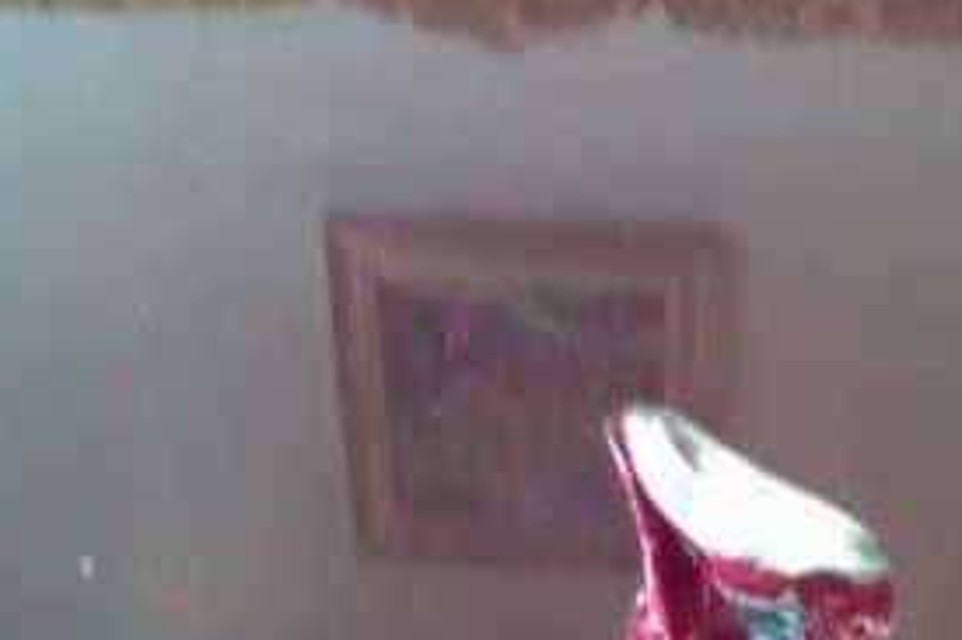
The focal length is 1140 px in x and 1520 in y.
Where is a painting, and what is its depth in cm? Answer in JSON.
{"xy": [491, 337], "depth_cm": 41.1}
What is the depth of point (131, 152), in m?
0.508
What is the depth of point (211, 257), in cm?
44.7
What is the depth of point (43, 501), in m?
0.351
